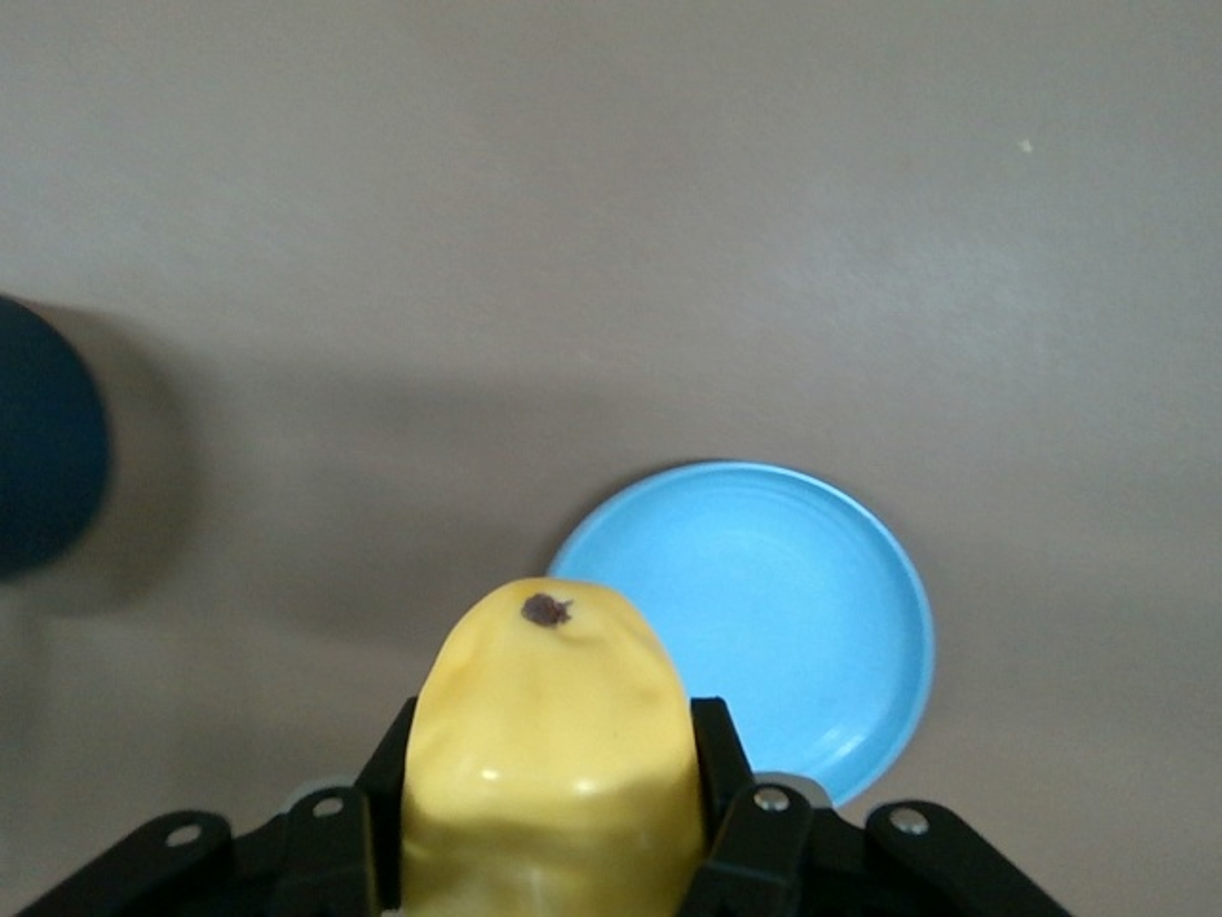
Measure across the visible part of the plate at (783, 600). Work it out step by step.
True size ≈ 18.5 cm
Edges: (645, 479), (910, 735)
Apparent size = √((910 - 645)² + (735 - 479)²) = 368 px
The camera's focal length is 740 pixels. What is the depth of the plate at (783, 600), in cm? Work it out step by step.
Depth = focal length × true size / apparent size = 740 × 18.5 / 368 = 37.2 cm
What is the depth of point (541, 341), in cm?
37.7
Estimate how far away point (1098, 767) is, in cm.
38.8
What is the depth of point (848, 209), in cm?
35.6
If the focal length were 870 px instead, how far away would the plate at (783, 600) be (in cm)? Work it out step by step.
Depth = focal length × true size / apparent size = 870 × 18.5 / 368 = 43.7 cm
